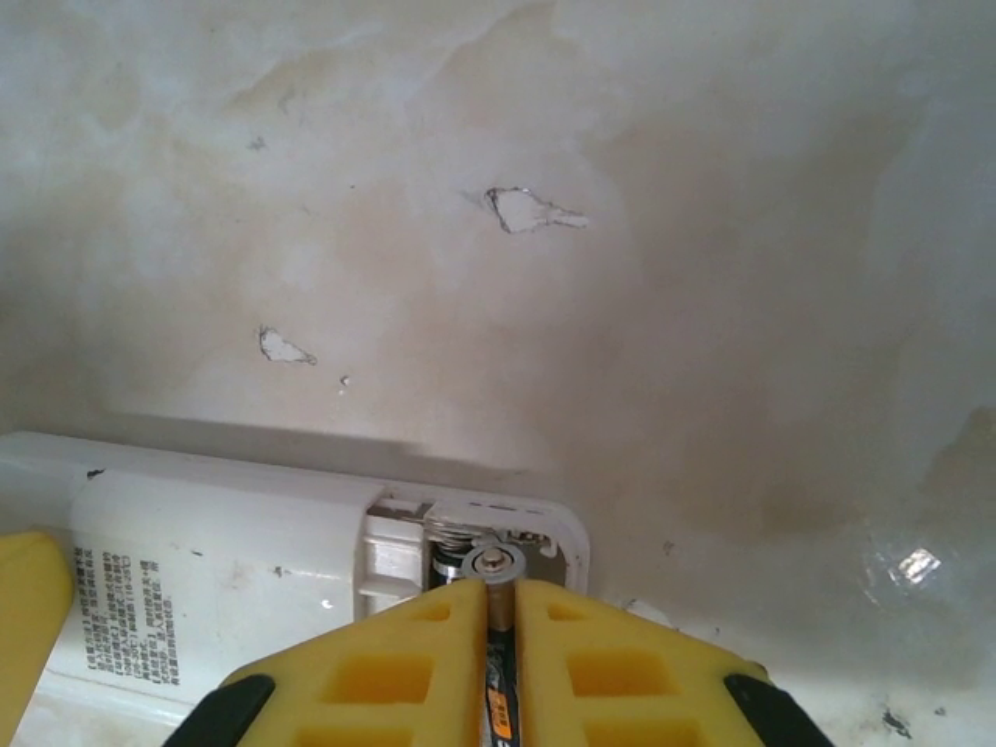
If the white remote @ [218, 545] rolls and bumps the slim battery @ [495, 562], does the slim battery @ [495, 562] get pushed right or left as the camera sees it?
Right.
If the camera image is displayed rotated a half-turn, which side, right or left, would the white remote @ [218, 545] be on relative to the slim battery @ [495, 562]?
Right.
